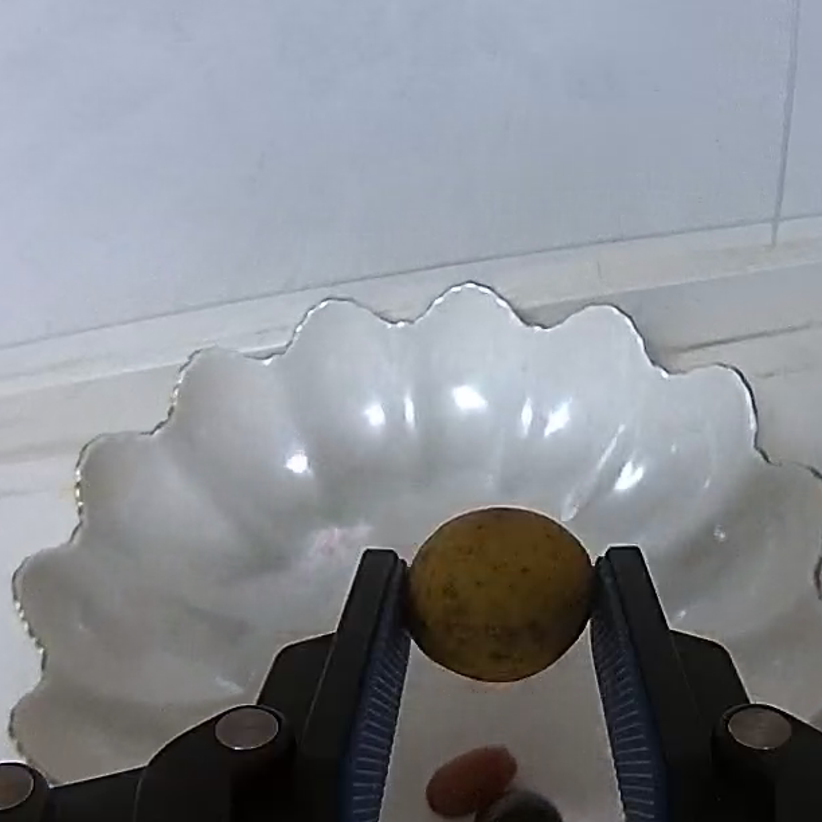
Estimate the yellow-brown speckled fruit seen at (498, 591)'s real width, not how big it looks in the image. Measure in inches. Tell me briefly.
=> The yellow-brown speckled fruit seen at (498, 591) measures 1.0in across.
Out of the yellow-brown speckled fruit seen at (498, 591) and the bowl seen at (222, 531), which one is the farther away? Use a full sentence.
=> When the yellow-brown speckled fruit seen at (498, 591) and the bowl seen at (222, 531) are compared by camera distance, the farther is the bowl.
